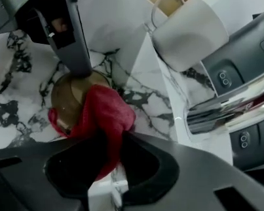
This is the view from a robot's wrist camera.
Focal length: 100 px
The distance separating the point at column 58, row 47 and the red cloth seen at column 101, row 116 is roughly 8.8 cm.
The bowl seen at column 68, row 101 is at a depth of 11.5 cm.
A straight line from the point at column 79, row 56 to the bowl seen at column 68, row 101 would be 6.3 cm long.
